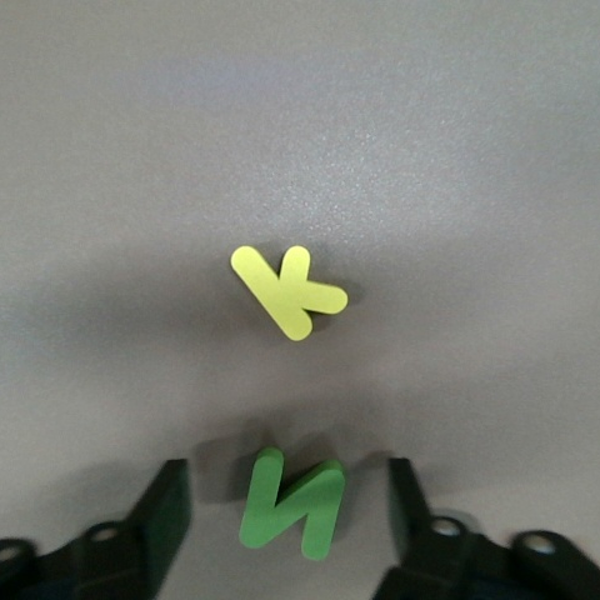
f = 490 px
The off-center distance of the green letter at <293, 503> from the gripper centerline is 0.002 m to the right.
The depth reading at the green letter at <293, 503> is 0.153 m.
